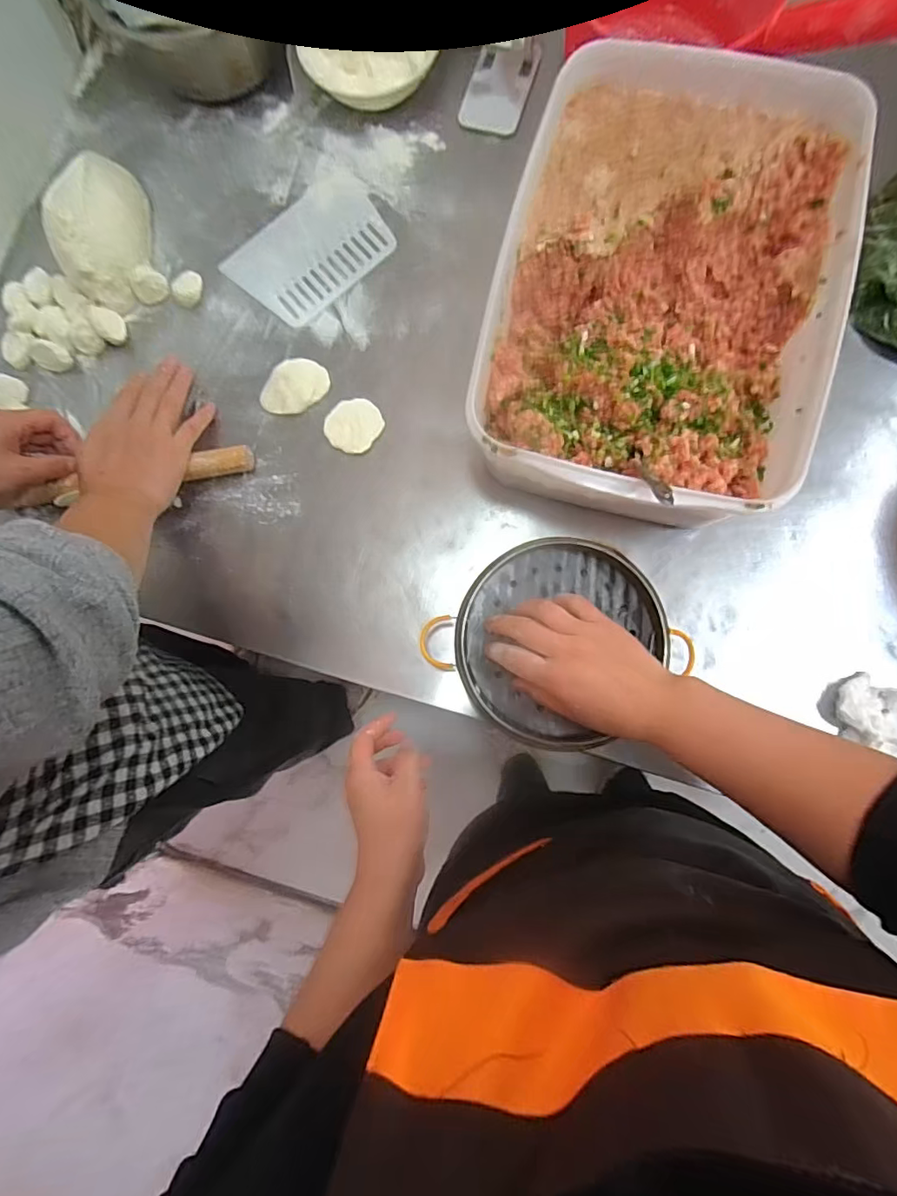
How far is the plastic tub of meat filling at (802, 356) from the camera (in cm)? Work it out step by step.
Endpoints: (726, 52), (624, 517)
Actual span ≈ 41.2 cm
Span in the image = √((726 - 624)² + (517 - 52)²) = 476 px
Focal length ≈ 520 px
Distance from the camera = focal length · actual span / span in the image = 520 · 41.2 / 476 = 45.0 cm
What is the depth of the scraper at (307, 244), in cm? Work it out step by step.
Endpoints: (246, 293), (367, 189)
Actual span ≈ 16.9 cm
Span in the image = √((367 - 246)² + (293 - 189)²) = 160 px
Distance from the camera = focal length · actual span / span in the image = 520 · 16.9 / 160 = 54.9 cm
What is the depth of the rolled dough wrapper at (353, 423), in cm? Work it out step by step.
Endpoints: (323, 426), (385, 426)
Actual span ≈ 6.2 cm
Span in the image = 385 - 323 = 62 px
Distance from the camera = focal length · actual span / span in the image = 520 · 6.2 / 62 = 52.0 cm
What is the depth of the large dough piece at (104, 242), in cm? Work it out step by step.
Endpoints: (95, 152), (95, 301)
Actual span ≈ 15.5 cm
Span in the image = 301 - 152 = 149 px
Distance from the camera = focal length · actual span / span in the image = 520 · 15.5 / 149 = 54.1 cm
